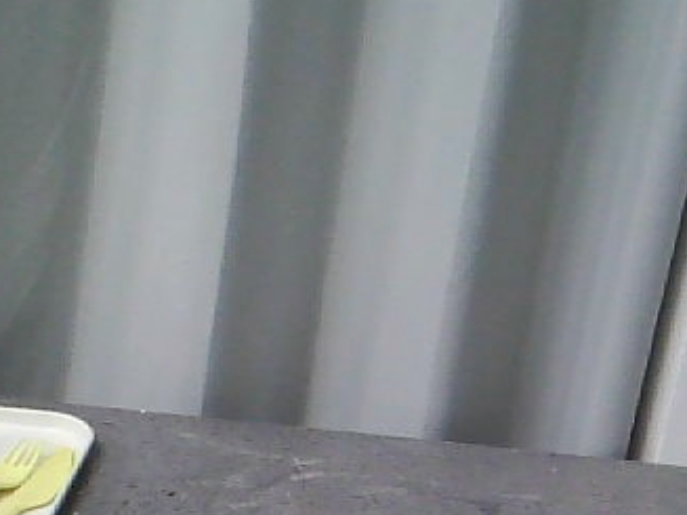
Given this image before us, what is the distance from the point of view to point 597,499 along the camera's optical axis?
0.697 metres

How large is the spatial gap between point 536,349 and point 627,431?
3.57 inches

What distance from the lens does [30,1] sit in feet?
2.323

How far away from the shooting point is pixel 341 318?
786 millimetres

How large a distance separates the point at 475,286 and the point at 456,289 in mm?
15

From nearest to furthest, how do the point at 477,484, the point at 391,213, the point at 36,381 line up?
the point at 477,484
the point at 391,213
the point at 36,381

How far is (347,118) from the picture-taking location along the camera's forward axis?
0.748 m

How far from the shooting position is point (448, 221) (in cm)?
72.9

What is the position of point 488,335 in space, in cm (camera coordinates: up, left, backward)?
(-5.7, -10.7, -75.9)

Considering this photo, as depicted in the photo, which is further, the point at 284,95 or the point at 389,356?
the point at 389,356

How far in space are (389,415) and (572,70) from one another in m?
0.283

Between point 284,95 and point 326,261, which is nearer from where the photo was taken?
point 284,95

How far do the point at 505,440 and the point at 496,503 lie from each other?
118 mm

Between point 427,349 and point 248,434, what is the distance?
5.65 inches

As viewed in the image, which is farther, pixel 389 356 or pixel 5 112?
pixel 389 356

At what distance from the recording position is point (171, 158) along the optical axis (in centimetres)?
73.5

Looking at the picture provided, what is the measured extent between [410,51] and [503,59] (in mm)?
68

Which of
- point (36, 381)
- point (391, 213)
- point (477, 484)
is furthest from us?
point (36, 381)

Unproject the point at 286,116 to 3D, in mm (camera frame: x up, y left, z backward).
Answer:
(97, 39, -728)

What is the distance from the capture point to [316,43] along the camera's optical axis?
0.725 meters

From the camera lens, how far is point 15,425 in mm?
687

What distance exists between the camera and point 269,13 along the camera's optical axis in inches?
27.40

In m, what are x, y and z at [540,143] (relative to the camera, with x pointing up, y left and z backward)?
(0.079, -0.139, -0.730)
